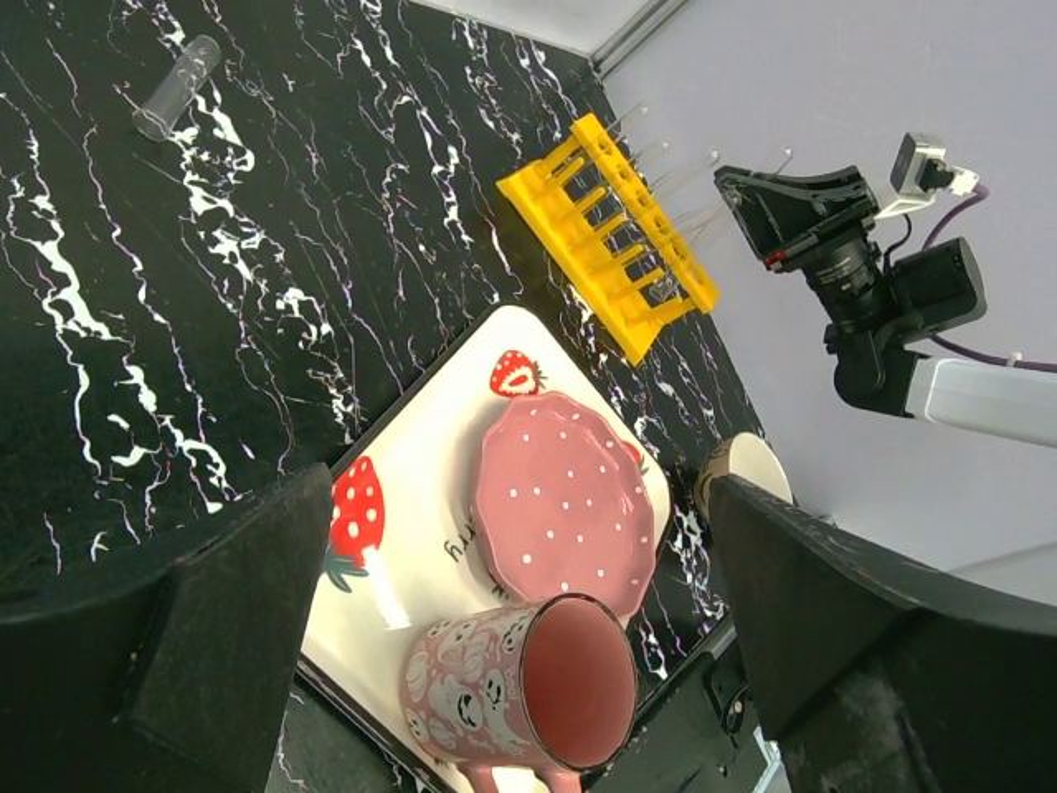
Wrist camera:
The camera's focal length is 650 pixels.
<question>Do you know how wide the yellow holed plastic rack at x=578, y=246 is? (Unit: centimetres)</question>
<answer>It's about 11.2 centimetres across.</answer>
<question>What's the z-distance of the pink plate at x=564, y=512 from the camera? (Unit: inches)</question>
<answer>The pink plate at x=564, y=512 sits about 20.7 inches away.</answer>
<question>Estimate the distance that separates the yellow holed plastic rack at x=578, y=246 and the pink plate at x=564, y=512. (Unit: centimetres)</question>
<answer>Roughly 28.2 centimetres in a straight line.</answer>
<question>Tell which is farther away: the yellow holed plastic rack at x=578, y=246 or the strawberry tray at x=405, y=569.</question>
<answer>I'd go with the yellow holed plastic rack.</answer>
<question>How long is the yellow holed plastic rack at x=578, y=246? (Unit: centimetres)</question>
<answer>Estimated 21.4 centimetres.</answer>
